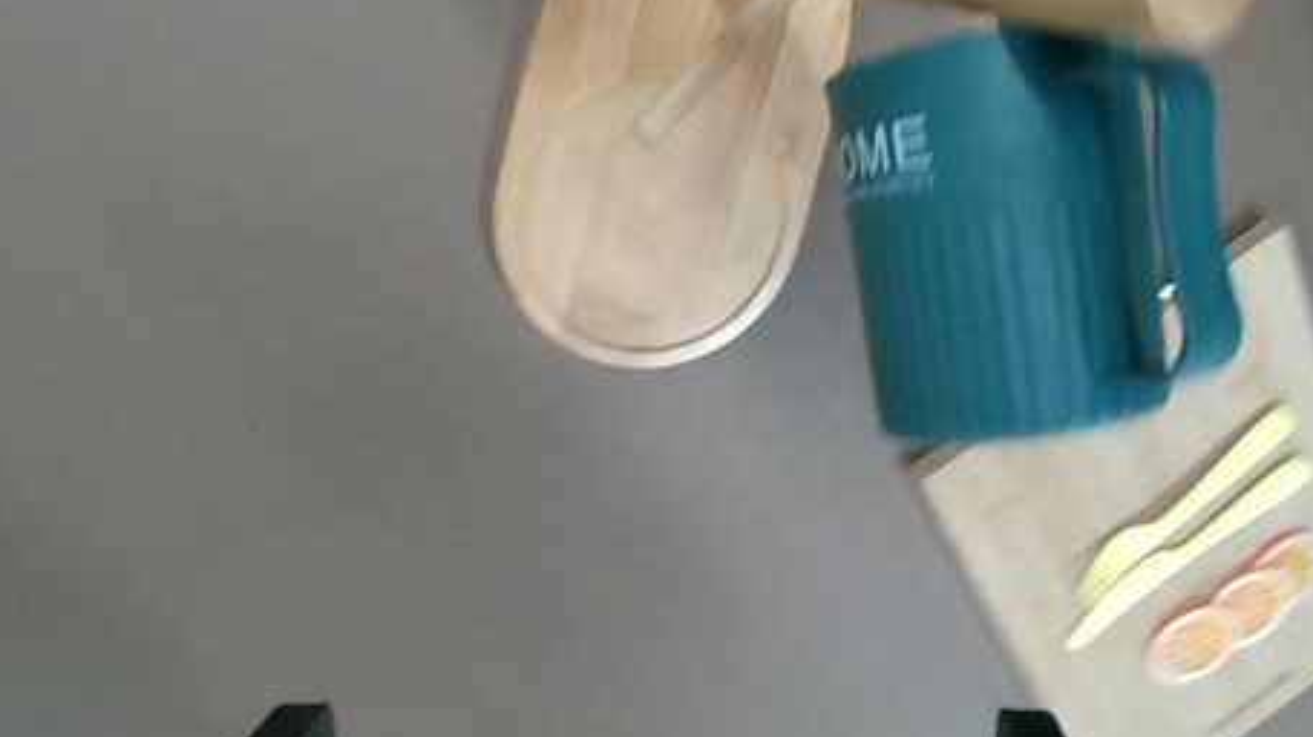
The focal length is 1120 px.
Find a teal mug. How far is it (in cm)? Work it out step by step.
Pixel: (1017, 217)
Endpoints: (1011, 26), (1068, 430)
Apparent size = √((1068 - 1011)² + (430 - 26)²) = 408 px
Physical size ≈ 9.5 cm
Distance = focal length × physical size / apparent size = 1120 × 9.5 / 408 = 26.1 cm
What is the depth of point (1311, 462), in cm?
65.9
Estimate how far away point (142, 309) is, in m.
0.437
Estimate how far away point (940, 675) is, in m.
0.646
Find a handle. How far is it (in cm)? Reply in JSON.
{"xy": [1181, 93], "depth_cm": 23.9}
